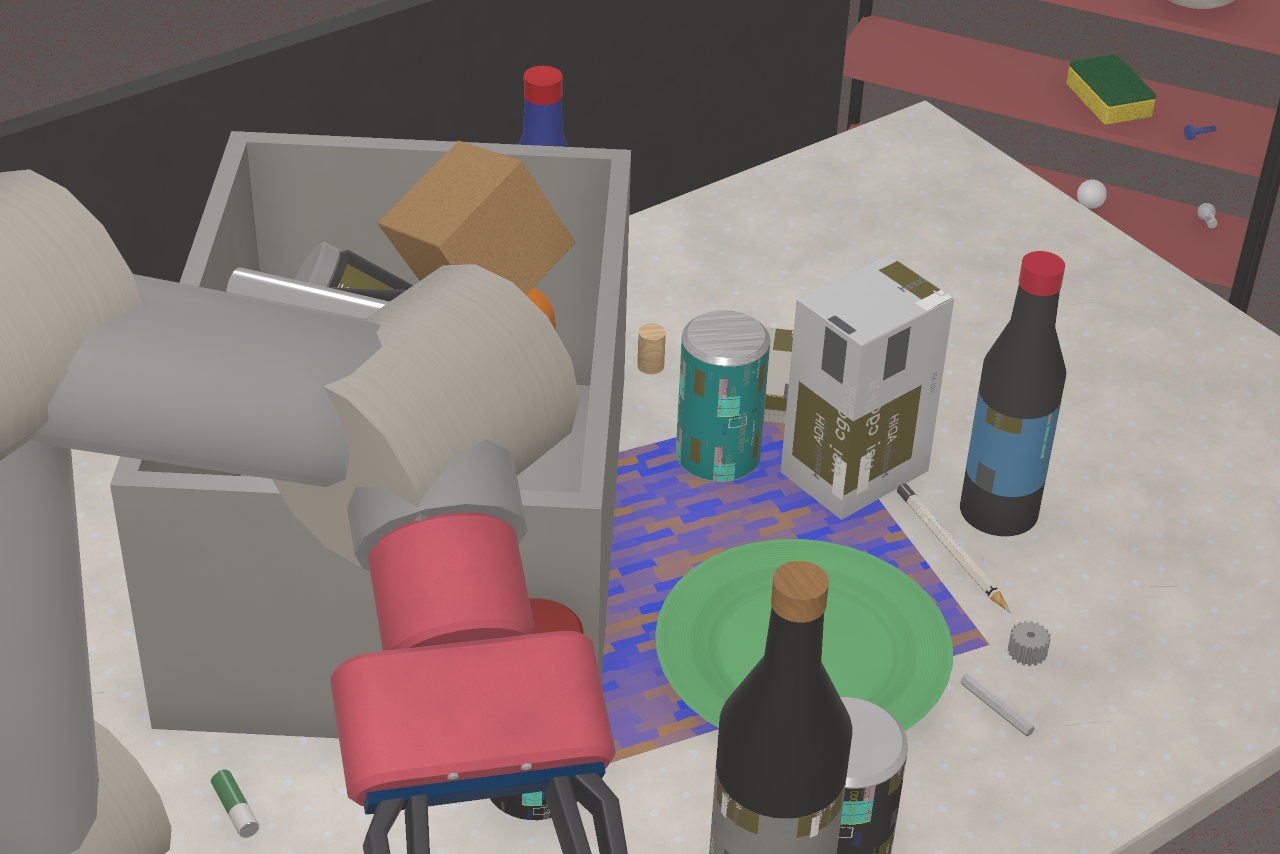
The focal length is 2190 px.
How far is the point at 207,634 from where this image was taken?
141.6 cm

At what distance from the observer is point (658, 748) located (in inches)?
58.13

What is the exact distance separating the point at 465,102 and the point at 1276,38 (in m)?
1.199

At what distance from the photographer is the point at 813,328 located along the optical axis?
1585mm

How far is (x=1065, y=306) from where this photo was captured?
187.2 centimetres

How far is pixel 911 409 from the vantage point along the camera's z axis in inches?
64.42

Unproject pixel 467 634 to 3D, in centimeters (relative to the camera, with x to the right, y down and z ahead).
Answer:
(-7.9, 9.5, 100.8)

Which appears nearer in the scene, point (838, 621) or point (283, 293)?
point (283, 293)

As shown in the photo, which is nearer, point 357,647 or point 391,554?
point 391,554

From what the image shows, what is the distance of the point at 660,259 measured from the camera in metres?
1.907

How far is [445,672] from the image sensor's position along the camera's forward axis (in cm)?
100.2

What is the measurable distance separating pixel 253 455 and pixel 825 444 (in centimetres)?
69.2

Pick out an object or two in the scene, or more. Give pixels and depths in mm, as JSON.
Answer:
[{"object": "cylinder", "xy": [651, 348], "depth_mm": 1767}]

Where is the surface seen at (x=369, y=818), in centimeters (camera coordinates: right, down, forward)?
(-17.6, 25.4, 142.3)

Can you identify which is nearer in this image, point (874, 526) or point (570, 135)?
point (874, 526)

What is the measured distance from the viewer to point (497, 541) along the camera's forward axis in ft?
3.378

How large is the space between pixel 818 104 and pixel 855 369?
0.732 metres

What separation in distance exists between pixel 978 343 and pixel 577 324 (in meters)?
0.347
